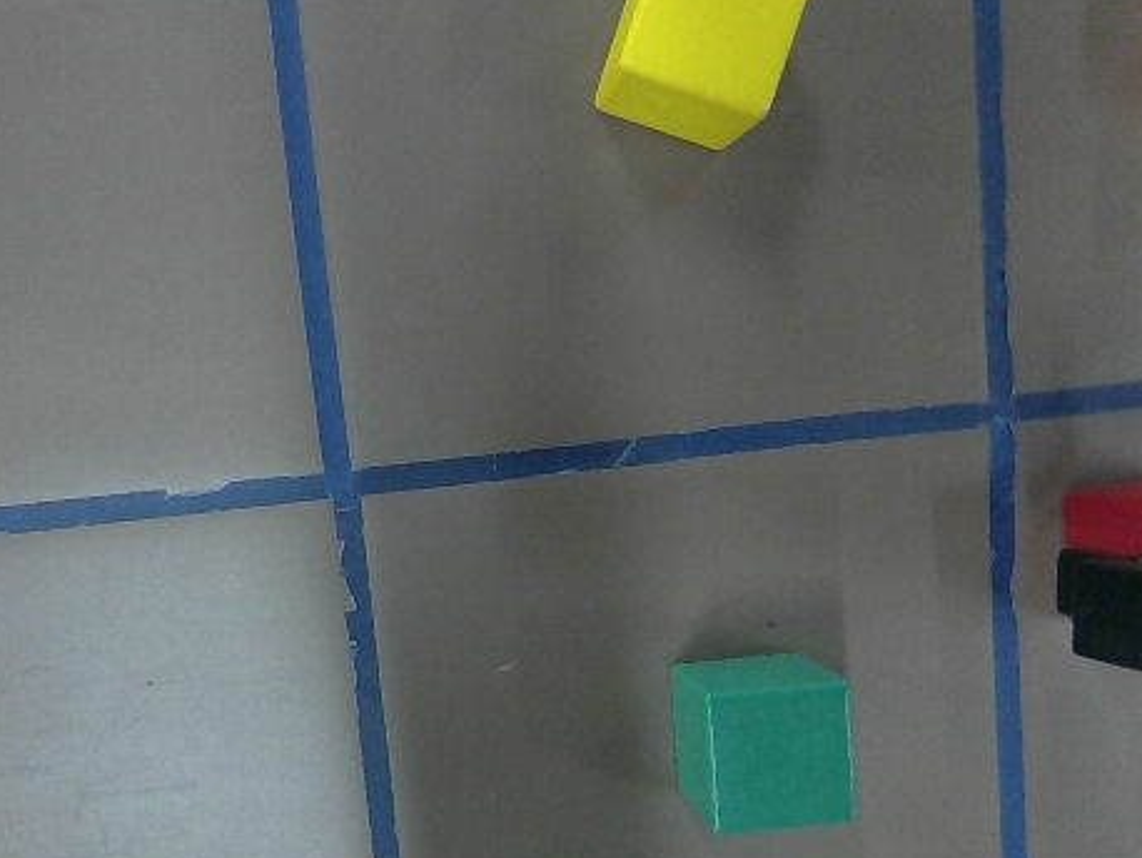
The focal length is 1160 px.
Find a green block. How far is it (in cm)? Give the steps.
Location: (761, 742)
Endpoints: (674, 749), (853, 738)
Span in the image = sqrt((853 - 674)**2 + (749 - 738)**2) = 179 px
Physical span ~ 6.3 cm
Depth = focal length * physical span / span in the image = 1160 * 6.3 / 179 = 40.8 cm
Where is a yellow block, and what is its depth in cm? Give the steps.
Location: (704, 51)
Endpoints: (622, 16), (785, 71)
Span in the image = sqrt((785 - 622)**2 + (71 - 16)**2) = 172 px
Physical span ~ 5.3 cm
Depth = focal length * physical span / span in the image = 1160 * 5.3 / 172 = 35.7 cm
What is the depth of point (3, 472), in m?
0.41
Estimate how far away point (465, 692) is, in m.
0.43
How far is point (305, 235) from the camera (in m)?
0.40
